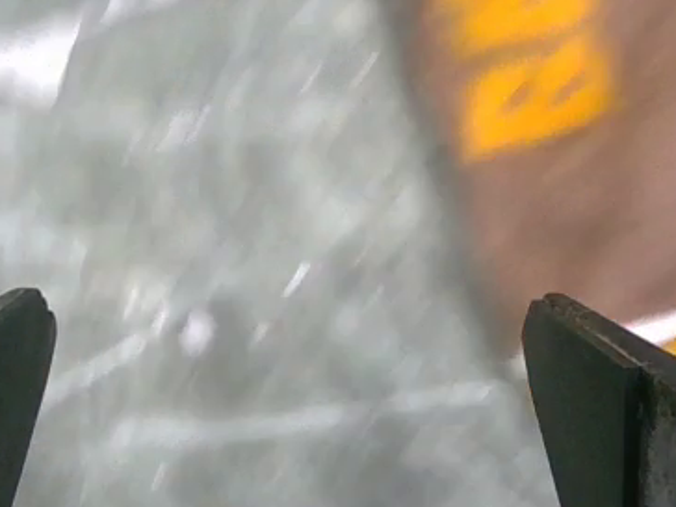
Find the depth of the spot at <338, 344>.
21.4 centimeters
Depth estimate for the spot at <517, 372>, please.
22.2 centimeters
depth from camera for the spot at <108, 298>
20.4 centimeters
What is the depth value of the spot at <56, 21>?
19.9 centimeters
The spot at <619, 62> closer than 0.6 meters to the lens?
yes
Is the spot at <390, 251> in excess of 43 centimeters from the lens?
no
